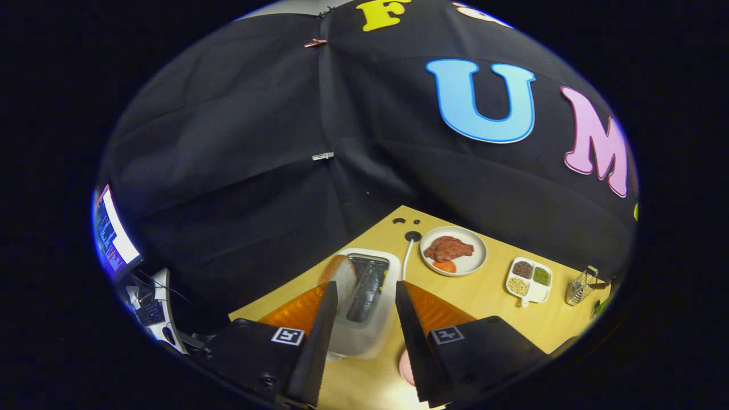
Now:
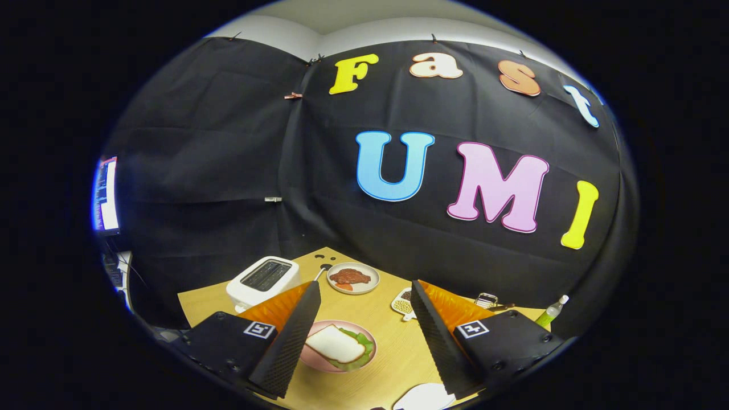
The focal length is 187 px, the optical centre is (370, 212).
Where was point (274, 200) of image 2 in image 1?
[325, 157]
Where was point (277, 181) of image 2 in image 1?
[324, 134]
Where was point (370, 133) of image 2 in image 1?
[445, 61]
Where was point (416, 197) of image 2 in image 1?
[529, 139]
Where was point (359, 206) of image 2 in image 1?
[448, 150]
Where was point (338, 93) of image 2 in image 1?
[376, 29]
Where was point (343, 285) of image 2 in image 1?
[442, 264]
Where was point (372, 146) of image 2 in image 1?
[453, 75]
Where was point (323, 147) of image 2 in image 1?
[379, 82]
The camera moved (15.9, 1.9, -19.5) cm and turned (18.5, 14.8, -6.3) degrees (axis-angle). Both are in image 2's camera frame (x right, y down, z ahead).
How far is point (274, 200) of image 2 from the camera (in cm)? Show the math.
In image 1: (325, 157)
Lens distortion: too large to triangulate
Estimated depth ≈ 95.7 cm
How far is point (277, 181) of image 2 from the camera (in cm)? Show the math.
In image 1: (324, 134)
Lens distortion: too large to triangulate
Estimated depth ≈ 96.1 cm
